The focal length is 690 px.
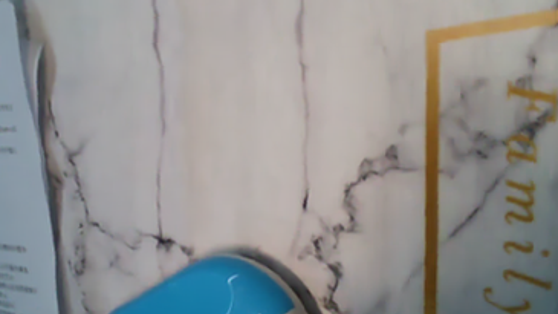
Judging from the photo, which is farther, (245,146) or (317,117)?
(245,146)

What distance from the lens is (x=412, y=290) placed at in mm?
296

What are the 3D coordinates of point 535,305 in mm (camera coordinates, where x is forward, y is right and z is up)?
(269, 98, -57)

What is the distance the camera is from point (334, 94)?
0.30m

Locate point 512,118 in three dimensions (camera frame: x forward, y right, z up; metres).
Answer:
(0.265, 0.087, 0.014)

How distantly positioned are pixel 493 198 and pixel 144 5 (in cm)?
19.9

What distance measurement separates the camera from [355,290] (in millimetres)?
311

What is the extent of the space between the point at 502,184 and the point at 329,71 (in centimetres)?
8.7

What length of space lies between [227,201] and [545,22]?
0.545 ft

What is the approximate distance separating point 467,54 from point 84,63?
0.22 m

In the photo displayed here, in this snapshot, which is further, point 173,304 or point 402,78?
point 173,304

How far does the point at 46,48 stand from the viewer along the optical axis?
406mm

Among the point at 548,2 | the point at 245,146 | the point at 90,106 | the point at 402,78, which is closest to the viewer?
the point at 548,2

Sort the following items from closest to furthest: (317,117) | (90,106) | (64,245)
(317,117) → (90,106) → (64,245)

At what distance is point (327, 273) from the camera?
31.8 centimetres

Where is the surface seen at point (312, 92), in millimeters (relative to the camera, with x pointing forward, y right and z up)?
(311, 15, 29)

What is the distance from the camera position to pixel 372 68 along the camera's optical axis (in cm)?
29.4

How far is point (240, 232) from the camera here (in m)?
0.34

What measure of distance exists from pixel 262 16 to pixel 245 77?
0.03 m

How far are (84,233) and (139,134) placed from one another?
0.08 m

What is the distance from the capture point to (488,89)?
269mm

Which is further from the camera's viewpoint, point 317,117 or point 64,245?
point 64,245

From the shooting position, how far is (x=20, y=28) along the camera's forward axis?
0.41m
